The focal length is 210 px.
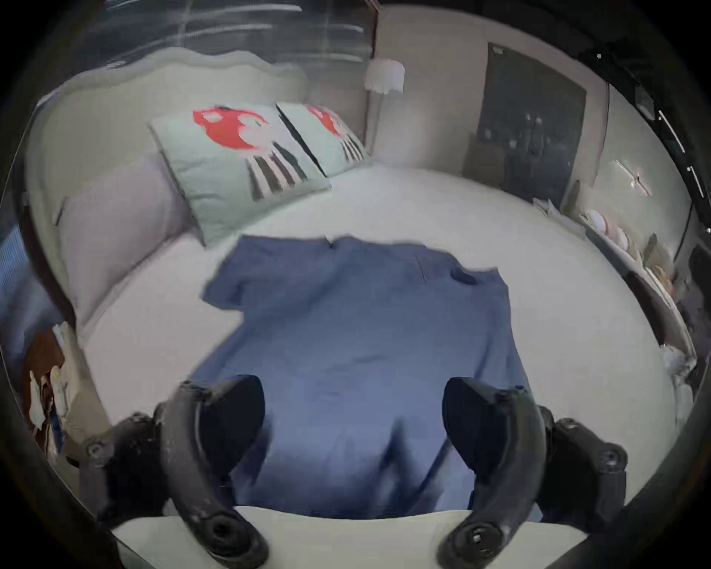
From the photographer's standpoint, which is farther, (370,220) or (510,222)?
(510,222)

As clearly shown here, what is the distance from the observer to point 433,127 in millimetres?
1958

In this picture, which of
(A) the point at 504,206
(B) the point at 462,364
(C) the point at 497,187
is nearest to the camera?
(B) the point at 462,364

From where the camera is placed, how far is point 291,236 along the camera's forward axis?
14.60 inches

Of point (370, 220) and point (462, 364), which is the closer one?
point (462, 364)

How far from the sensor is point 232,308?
9.27 inches

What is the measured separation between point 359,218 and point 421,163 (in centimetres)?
243.4

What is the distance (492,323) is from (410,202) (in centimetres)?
44.0

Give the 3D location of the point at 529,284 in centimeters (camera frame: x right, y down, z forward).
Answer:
(33.1, 0.0, 31.4)

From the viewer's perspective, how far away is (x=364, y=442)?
13.9cm

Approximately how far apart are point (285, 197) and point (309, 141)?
413mm

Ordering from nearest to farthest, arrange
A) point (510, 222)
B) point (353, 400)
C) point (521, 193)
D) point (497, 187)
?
point (353, 400)
point (510, 222)
point (497, 187)
point (521, 193)

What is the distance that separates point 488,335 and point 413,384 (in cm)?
12.3

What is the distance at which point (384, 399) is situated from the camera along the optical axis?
0.168 meters

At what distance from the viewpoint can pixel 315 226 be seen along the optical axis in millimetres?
405

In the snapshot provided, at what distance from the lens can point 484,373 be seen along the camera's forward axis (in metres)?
0.185

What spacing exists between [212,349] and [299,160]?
48.7 cm

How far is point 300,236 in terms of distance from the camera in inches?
14.60

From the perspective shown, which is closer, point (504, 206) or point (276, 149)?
point (276, 149)

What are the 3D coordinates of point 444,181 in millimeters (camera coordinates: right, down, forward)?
(424, -489, 874)

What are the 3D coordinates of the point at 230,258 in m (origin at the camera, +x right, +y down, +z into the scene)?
(-0.205, -0.042, 0.305)

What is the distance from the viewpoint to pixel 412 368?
0.191m

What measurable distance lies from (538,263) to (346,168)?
0.756m
